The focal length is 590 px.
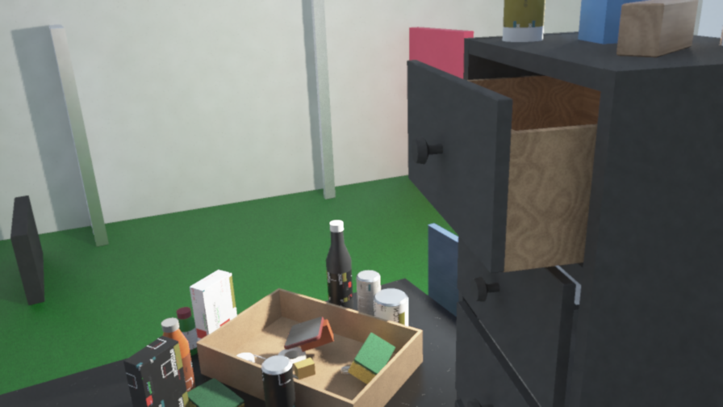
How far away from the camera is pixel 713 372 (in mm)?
542

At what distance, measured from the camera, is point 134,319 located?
8.773 feet

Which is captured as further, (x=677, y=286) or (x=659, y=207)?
(x=677, y=286)

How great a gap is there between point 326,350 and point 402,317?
0.591 ft

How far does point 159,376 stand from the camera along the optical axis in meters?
1.025

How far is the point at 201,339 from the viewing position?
3.963 feet

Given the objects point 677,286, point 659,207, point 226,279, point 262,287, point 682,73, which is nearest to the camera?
point 682,73

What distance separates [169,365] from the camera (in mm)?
1042

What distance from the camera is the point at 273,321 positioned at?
4.580ft

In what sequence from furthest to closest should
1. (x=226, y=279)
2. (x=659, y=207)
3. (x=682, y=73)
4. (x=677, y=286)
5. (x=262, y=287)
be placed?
(x=262, y=287), (x=226, y=279), (x=677, y=286), (x=659, y=207), (x=682, y=73)

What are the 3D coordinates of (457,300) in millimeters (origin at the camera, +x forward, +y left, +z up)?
(1528, -247, -249)

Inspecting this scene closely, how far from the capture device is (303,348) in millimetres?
1240

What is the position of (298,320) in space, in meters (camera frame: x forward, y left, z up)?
(1.391, 0.147, -0.276)

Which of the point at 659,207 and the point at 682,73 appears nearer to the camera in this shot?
the point at 682,73

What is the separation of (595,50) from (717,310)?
25.7 centimetres

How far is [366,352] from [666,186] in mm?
798

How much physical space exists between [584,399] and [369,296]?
31.75 inches

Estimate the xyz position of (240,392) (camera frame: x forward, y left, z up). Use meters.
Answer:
(1.163, 0.239, -0.371)

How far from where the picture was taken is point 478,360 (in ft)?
2.464

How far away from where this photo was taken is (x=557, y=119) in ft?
2.427

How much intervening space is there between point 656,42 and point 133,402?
3.172 feet

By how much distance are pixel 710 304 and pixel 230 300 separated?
0.970 meters

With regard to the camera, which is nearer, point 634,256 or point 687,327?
point 634,256
